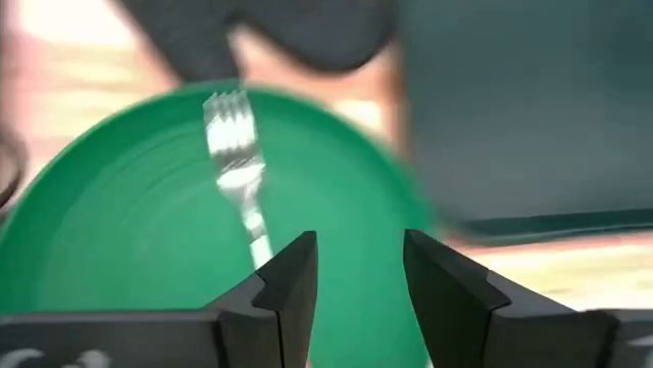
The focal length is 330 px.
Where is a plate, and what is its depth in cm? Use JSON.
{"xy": [123, 239], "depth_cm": 20.8}
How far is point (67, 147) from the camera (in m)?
0.19
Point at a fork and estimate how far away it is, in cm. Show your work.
Pixel: (230, 124)
Edge pixels: (218, 185), (262, 175)
Size in the image = sqrt((262 - 218)^2 + (185 - 175)^2) = 45 px
True size: about 3.1 cm
Distance = focal length * true size / size in the image = 330 * 3.1 / 45 = 22.7 cm
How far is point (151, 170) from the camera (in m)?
0.22
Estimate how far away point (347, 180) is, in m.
0.25
